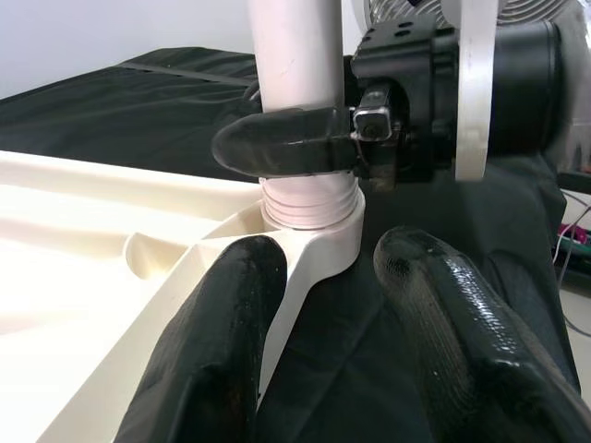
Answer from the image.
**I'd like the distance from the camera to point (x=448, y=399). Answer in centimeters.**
Close to 6.1 cm.

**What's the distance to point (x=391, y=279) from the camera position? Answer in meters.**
About 0.089 m.

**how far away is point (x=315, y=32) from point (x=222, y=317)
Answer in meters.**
Around 0.129 m.

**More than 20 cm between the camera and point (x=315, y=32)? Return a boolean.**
false

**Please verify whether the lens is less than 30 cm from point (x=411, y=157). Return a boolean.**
true

